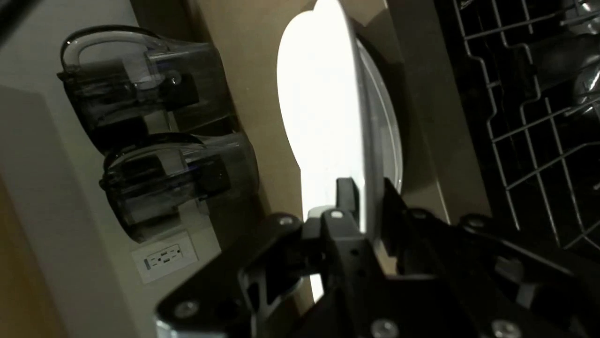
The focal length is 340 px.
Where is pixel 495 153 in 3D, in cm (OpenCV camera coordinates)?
(21.3, -1.8, 38.0)

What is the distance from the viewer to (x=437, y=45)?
238mm

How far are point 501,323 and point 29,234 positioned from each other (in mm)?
831

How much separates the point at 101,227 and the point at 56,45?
0.38m

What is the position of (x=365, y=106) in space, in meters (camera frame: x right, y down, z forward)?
(0.026, -0.026, 0.144)

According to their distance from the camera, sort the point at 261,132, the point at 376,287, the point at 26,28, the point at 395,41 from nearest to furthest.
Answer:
the point at 376,287
the point at 395,41
the point at 261,132
the point at 26,28

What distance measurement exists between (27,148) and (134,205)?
0.945 feet

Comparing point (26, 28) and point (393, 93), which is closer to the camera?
point (393, 93)

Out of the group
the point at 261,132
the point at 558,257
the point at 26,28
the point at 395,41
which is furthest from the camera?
the point at 26,28

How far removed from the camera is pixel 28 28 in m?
0.67

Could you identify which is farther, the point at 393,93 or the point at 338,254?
the point at 393,93

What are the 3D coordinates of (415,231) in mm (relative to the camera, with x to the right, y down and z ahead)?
(39, 21, 120)

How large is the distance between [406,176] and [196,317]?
20.9 centimetres

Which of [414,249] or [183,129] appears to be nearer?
[414,249]

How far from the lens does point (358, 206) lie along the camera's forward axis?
5.73 inches

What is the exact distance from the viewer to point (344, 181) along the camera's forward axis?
0.521 ft

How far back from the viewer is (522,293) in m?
0.11

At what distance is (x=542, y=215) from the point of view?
1.348ft

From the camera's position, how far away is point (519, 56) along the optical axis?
1.235 feet

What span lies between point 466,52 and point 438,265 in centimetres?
33.9

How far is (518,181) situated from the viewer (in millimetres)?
391

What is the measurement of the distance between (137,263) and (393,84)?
2.288 feet

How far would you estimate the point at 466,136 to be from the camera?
0.25 meters
